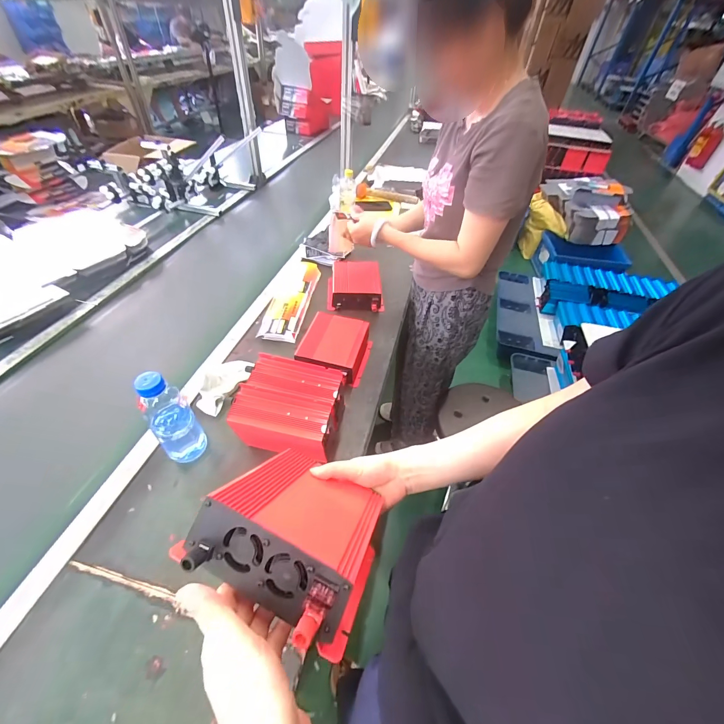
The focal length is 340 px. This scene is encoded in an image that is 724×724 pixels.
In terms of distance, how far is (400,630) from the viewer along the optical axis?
1.090 feet

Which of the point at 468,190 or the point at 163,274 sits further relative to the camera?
the point at 163,274

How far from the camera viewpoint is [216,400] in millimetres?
708

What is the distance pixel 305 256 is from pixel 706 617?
3.577ft

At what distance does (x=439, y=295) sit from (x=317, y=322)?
1.031ft

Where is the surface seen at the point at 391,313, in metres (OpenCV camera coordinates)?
(0.085, -0.139, 0.964)

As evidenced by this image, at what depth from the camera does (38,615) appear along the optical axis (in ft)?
1.566

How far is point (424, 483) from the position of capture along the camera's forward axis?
435mm

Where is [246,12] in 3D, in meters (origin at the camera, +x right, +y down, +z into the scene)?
(-0.361, -1.089, 1.054)

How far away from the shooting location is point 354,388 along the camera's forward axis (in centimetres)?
78.3

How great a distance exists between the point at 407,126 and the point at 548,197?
995 millimetres

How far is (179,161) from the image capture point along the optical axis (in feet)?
4.501

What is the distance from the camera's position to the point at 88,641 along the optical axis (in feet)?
1.527

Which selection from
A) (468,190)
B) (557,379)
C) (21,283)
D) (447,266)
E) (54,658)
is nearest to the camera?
(54,658)

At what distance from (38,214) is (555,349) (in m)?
3.005

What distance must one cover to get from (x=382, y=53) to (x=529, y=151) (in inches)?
46.91

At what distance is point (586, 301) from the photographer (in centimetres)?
171.3

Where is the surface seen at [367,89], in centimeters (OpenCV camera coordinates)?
(1.7, -94.6, 117.3)

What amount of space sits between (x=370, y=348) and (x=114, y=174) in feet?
3.800

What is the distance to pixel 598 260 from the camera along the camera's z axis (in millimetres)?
2017

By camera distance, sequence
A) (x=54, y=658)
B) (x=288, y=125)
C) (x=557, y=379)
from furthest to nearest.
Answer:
1. (x=288, y=125)
2. (x=557, y=379)
3. (x=54, y=658)

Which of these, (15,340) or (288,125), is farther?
(288,125)

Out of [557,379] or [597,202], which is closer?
[557,379]
